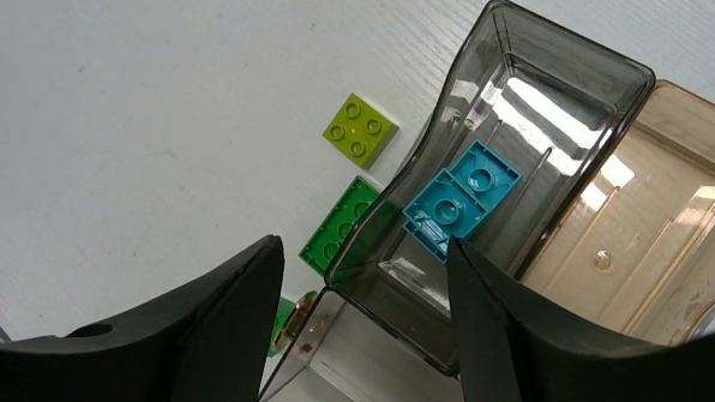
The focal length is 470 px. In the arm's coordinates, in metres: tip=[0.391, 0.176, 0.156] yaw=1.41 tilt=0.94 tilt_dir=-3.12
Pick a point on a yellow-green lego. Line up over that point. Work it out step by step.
Yellow-green lego: at (358, 131)
Where the gripper would land: (421, 232)
Error right in the picture ≈ -0.040 m
Error up in the picture ≈ 0.058 m
Picture right, in the arm's axes = (cos(yaw), sin(yaw)) = (cos(1.41), sin(1.41)) = (0.160, 0.987)
Picture up, in the arm's axes = (-sin(yaw), cos(yaw)) = (-0.987, 0.160)
Move = error right × picture right + error up × picture up = -0.040 × (0.160, 0.987) + 0.058 × (-0.987, 0.160) = (-0.064, -0.030) m
Target = tip + move = (0.391, 0.176) + (-0.064, -0.030) = (0.327, 0.146) m
Length of the move = √((-0.064)² + (-0.030)²) = 0.071 m
Lined up already (within 0.02 m)? 0.071 ≥ 0.02, so no
